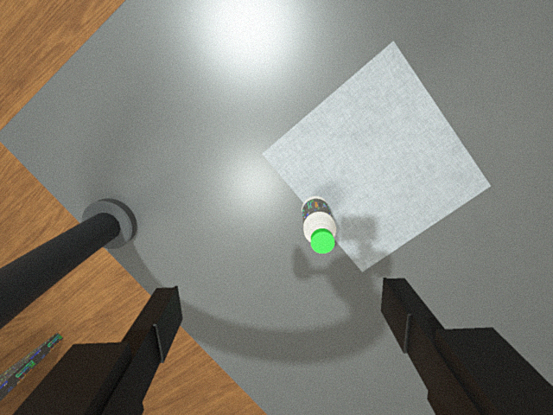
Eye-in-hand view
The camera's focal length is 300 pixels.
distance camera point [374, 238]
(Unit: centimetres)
53 cm
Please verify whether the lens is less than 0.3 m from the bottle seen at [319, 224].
nope
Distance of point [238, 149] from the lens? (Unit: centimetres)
50 cm
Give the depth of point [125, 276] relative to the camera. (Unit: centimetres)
155 cm
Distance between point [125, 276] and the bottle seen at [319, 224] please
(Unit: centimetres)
145 cm
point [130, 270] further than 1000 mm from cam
nope
